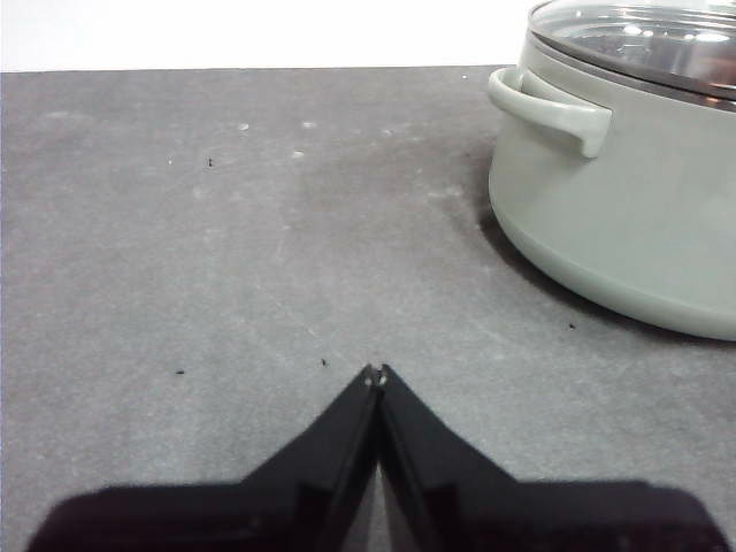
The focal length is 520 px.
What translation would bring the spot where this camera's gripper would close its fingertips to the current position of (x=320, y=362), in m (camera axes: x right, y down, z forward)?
(-0.030, 0.019, 0.144)

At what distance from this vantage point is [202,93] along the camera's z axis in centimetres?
61.3

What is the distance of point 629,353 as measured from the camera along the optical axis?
0.291 m

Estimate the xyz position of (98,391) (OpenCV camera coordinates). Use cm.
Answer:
(-13.5, 5.6, 25.6)

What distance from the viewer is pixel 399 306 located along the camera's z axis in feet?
1.040

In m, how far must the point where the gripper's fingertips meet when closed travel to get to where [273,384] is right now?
0.144

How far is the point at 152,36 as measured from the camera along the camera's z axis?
26.19 inches

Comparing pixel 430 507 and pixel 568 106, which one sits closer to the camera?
pixel 430 507

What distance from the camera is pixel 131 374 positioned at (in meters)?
0.265

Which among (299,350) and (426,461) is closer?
(426,461)

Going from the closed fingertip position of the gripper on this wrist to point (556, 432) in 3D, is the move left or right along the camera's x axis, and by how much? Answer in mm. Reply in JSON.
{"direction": "right", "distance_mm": 85}

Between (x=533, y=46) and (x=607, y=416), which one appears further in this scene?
(x=533, y=46)

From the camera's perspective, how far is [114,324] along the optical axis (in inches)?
11.54

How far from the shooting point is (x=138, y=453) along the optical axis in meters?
0.230

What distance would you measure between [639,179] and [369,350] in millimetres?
161

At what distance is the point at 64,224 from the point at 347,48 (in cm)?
48.1

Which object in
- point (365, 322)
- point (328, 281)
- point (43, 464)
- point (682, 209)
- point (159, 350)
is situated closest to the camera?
point (43, 464)

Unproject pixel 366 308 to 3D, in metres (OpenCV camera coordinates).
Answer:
(-0.006, 0.019, 0.315)

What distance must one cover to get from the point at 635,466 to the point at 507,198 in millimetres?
173

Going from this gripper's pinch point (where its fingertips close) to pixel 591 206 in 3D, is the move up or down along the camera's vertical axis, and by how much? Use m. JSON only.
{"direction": "up", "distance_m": 0.064}

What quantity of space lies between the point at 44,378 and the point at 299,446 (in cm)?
22.9

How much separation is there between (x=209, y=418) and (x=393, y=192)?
0.824 feet

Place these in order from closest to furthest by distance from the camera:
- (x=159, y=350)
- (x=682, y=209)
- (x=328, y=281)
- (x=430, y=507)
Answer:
1. (x=430, y=507)
2. (x=682, y=209)
3. (x=159, y=350)
4. (x=328, y=281)

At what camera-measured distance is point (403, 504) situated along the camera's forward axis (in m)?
0.090

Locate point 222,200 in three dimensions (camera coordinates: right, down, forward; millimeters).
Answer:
(-121, -60, 410)

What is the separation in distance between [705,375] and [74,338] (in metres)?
0.339

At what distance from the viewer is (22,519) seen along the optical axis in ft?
0.672
